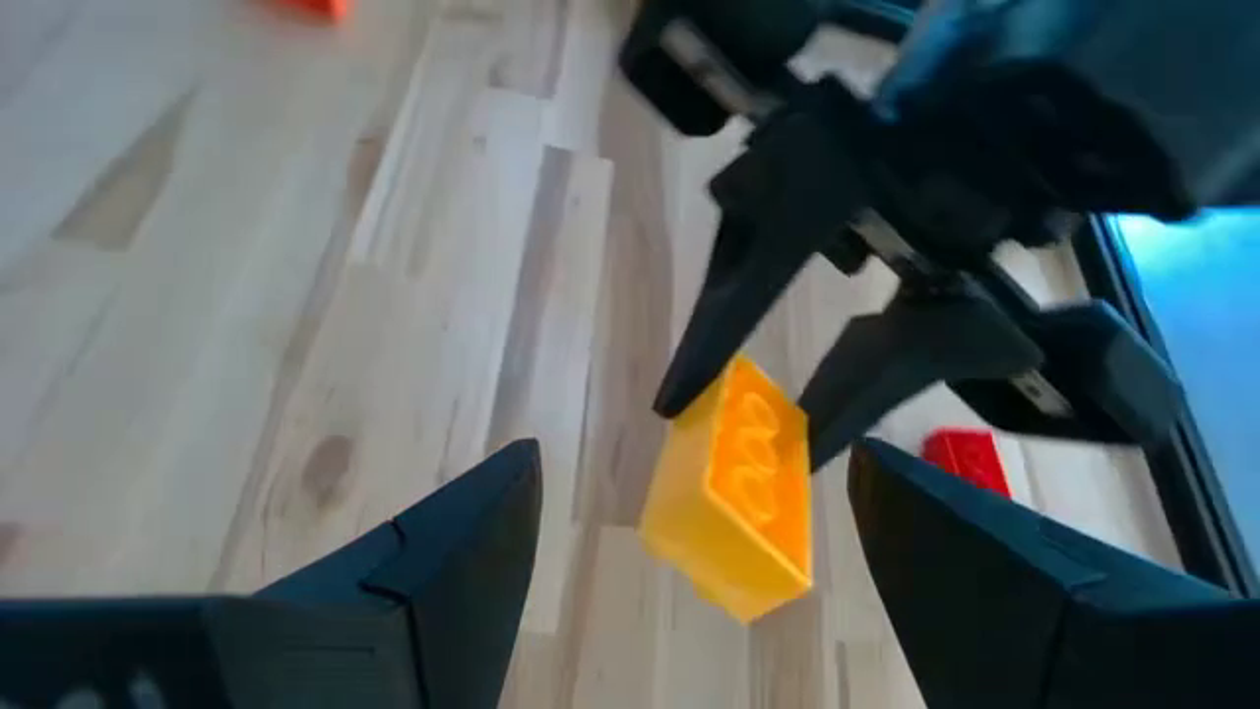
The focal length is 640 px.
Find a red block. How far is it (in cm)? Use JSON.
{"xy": [959, 450], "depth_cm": 35.8}
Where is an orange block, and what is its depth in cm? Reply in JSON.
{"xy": [741, 524], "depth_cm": 12.4}
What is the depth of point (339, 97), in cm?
37.1
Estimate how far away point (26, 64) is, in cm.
32.8
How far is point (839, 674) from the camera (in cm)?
29.2
